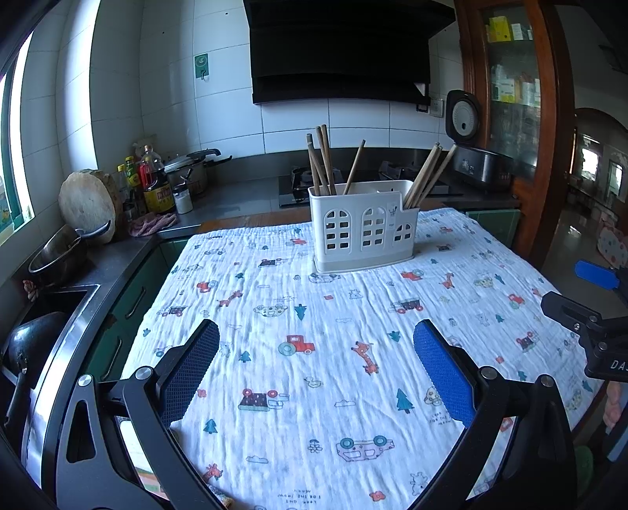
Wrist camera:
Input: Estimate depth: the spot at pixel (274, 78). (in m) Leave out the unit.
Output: 0.881
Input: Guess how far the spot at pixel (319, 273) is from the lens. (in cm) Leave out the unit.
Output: 43.0
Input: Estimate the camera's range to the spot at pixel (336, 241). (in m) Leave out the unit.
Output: 0.402
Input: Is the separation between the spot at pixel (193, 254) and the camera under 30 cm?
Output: No
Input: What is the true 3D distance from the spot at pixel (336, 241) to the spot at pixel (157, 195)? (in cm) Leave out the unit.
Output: 76.0
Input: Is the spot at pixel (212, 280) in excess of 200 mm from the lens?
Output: Yes
